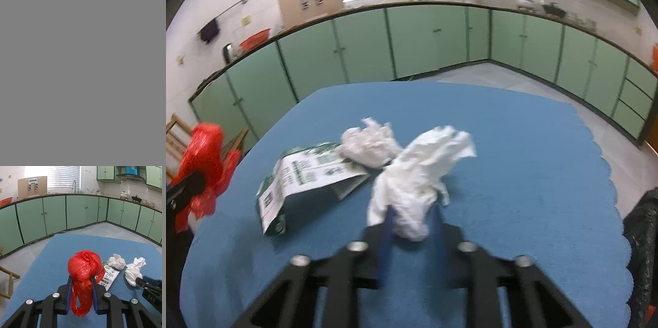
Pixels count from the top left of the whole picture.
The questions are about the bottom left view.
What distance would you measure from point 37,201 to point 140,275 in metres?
1.431

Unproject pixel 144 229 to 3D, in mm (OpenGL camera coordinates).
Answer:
(1452, 441, -1657)

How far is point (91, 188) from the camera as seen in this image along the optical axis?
215.6 cm

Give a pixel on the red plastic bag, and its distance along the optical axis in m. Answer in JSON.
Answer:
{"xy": [84, 266], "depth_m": 0.112}

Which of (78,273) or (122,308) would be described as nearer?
(122,308)

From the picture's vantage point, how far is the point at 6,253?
105.8 cm

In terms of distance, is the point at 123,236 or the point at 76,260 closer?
the point at 76,260

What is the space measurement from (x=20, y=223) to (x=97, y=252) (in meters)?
1.252

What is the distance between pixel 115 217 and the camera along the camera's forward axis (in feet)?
7.051

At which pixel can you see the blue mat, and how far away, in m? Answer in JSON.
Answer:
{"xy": [52, 269], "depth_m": 0.249}

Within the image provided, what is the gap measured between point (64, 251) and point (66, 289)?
251 mm

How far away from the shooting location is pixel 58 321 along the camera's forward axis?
0.124 m

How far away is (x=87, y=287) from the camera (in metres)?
0.095

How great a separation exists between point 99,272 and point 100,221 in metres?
2.324

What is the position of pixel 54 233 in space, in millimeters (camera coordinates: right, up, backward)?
(-471, 247, -1572)

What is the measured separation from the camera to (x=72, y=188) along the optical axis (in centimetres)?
164.3

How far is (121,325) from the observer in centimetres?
3.7

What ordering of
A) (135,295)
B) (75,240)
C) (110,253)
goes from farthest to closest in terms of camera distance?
(75,240)
(110,253)
(135,295)

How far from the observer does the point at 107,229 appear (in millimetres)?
1920
